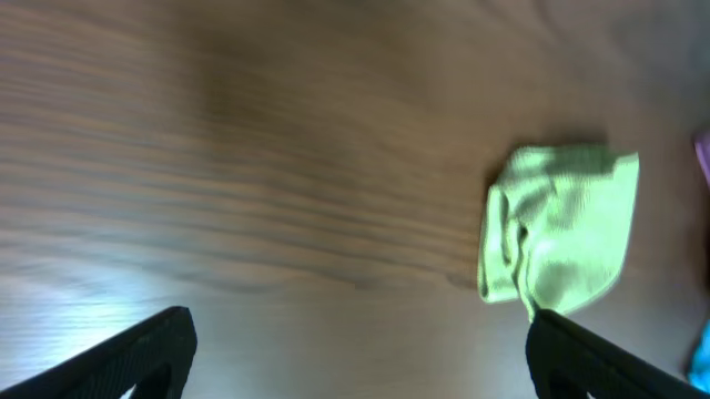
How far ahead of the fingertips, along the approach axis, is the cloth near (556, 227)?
I'd say 18.5 cm.
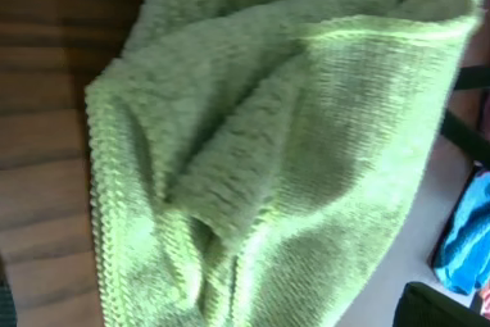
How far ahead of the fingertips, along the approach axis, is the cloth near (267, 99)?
I'd say 2.5 cm.
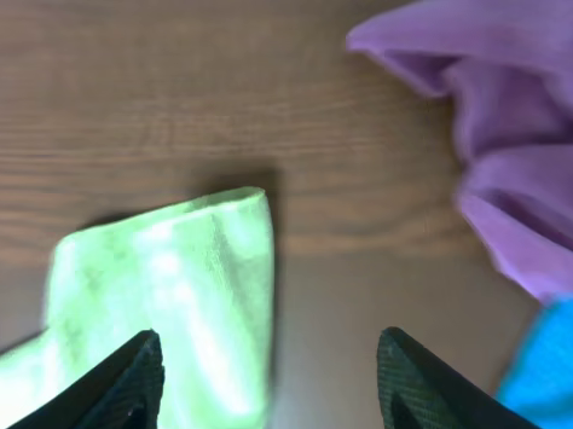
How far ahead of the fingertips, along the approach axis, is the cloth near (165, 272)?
I'd say 18.3 cm.
